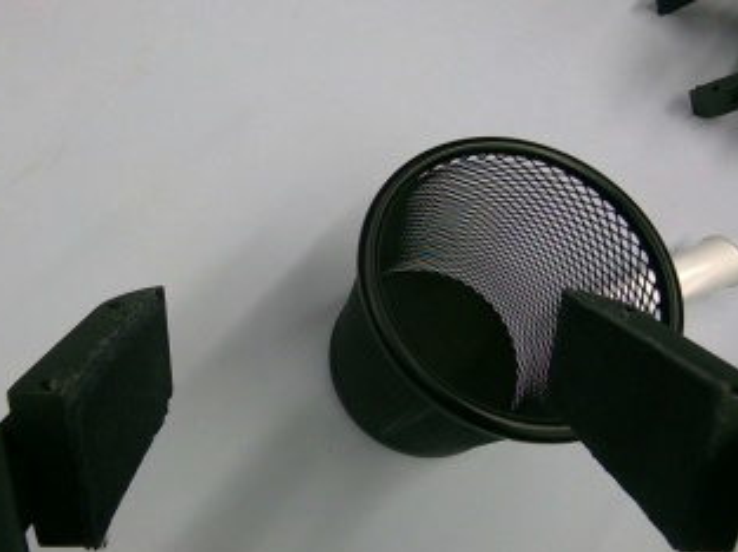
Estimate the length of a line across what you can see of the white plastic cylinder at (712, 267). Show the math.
Real span: about 2.5 cm
Edge pixels: (702, 239), (720, 288)
Span in the image = sqrt((720 - 702)^2 + (288 - 239)^2) = 52 px
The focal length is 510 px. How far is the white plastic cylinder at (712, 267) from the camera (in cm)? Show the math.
Distance = focal length * real span / span in the image = 510 * 2.5 / 52 = 24.5 cm
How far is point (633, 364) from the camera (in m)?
0.077
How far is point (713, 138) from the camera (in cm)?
29.7
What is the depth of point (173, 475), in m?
0.206
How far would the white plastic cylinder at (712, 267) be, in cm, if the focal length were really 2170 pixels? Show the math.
Distance = focal length * real span / span in the image = 2170 * 2.5 / 52 = 104.3 cm
